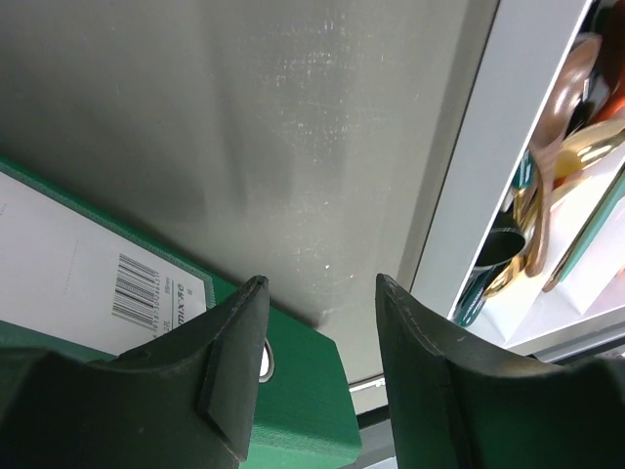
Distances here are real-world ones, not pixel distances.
As the crow flies, pixel (344, 318) to pixel (248, 361) is 0.148 m.
Of pixel (245, 395) and pixel (547, 320), nearest the camera position is pixel (245, 395).
How much farther pixel (344, 318) is than pixel (320, 357) from the camera: 0.040 m.
Behind pixel (401, 373), at a greater camera distance, sits pixel (89, 182), by 0.037 m.
distance from pixel (89, 182) to pixel (245, 395) is roughly 0.095 m
Pixel (248, 361) appears at a camera distance of 0.113 m.
